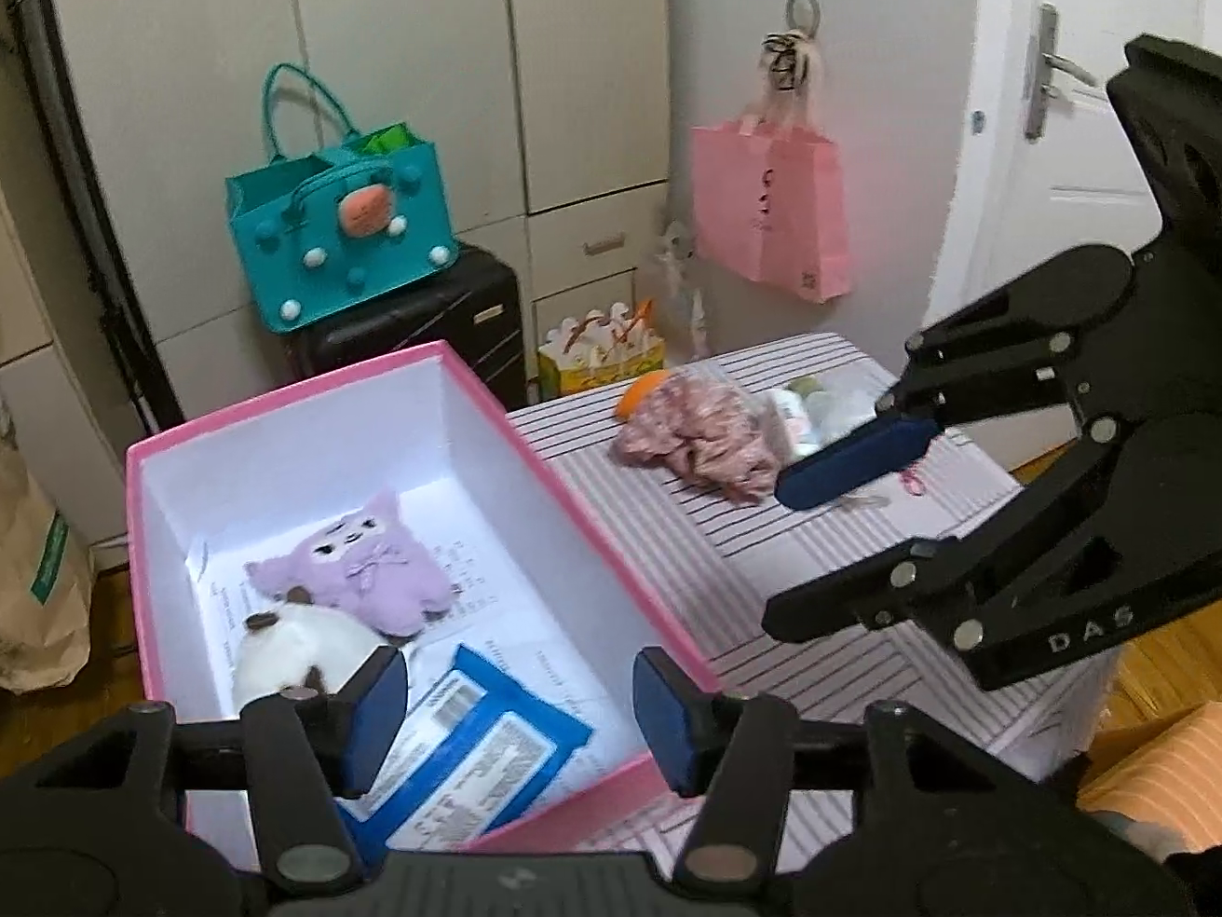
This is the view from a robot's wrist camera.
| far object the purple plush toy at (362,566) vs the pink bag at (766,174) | The pink bag. |
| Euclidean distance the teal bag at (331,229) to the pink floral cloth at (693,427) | 62cm. |
